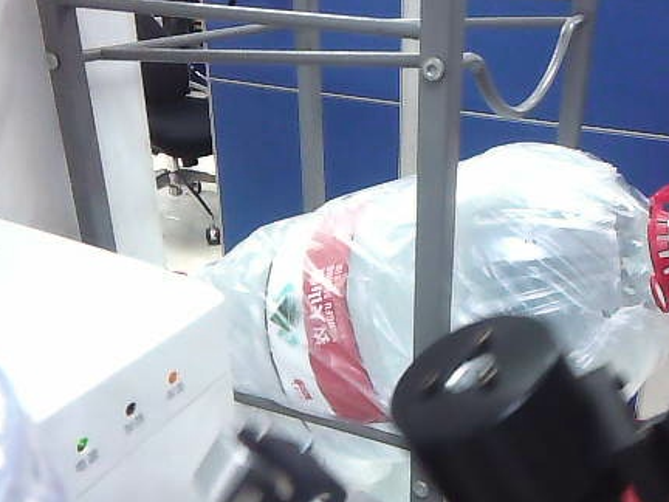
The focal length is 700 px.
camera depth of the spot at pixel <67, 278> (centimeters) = 33.9
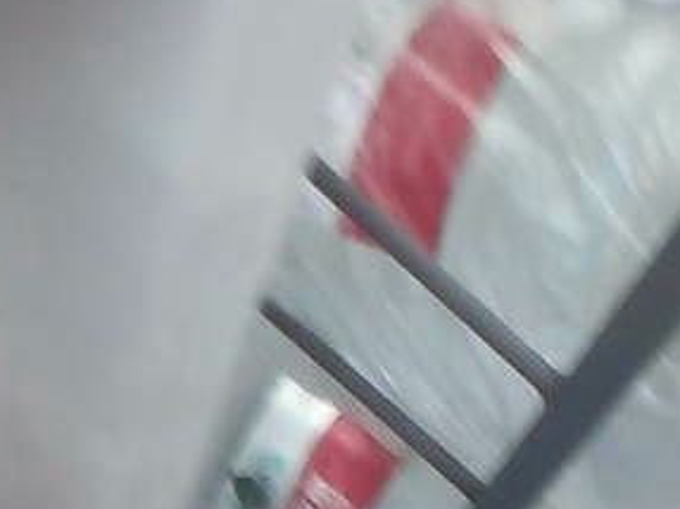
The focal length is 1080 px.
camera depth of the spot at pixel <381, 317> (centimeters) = 47.0
